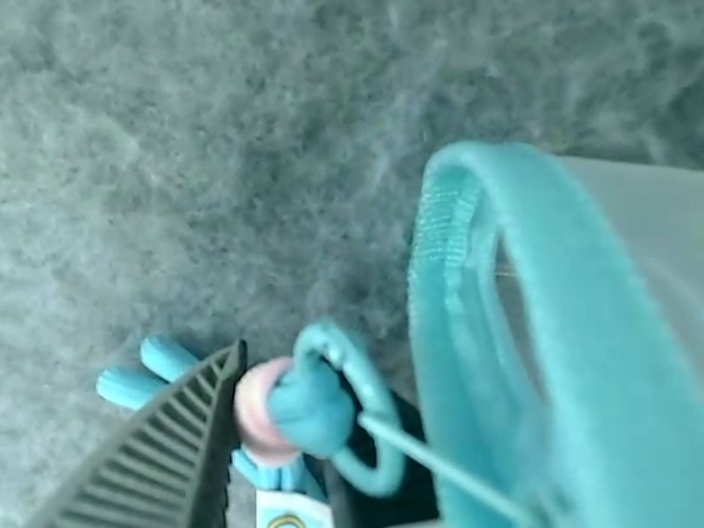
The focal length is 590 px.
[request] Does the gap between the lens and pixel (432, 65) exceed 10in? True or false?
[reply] false
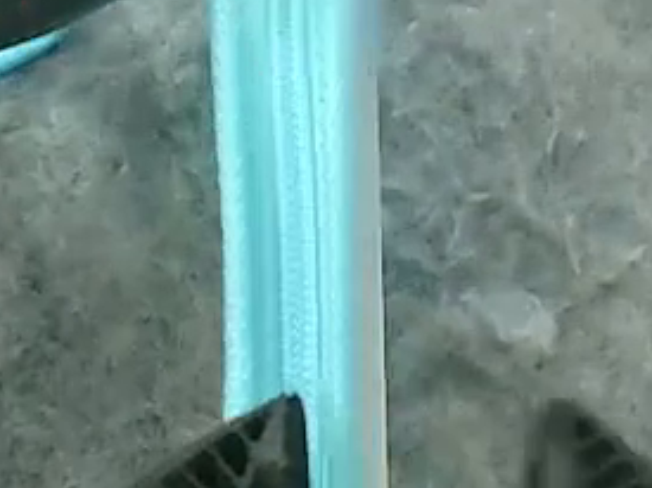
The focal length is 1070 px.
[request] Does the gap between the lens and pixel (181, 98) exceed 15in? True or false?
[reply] false
